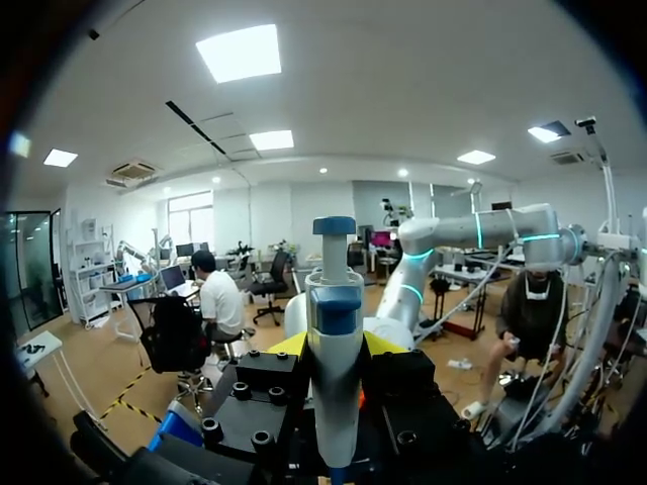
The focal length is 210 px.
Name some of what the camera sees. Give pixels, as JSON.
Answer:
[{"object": "pipette", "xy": [335, 303]}]

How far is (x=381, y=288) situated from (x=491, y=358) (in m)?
3.450

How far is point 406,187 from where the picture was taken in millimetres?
5633

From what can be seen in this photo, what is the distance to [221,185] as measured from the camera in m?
4.451

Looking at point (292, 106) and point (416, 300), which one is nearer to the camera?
point (416, 300)

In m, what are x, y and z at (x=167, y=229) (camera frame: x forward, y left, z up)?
(4.603, 4.595, 0.637)

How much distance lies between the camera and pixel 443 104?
1760 millimetres

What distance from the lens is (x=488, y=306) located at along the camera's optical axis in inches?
106.06

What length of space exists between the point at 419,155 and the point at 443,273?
8.230ft

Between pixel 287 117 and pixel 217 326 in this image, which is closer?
pixel 217 326

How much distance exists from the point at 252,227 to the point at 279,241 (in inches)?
30.46

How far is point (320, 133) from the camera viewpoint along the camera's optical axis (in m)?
2.750

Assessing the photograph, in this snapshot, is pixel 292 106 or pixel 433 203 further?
pixel 433 203

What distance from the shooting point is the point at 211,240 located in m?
4.837

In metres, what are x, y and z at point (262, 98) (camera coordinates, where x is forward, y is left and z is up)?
(1.684, 0.728, 1.576)

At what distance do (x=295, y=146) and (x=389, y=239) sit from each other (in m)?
3.345

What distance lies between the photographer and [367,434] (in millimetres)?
386

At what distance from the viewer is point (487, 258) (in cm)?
292.7
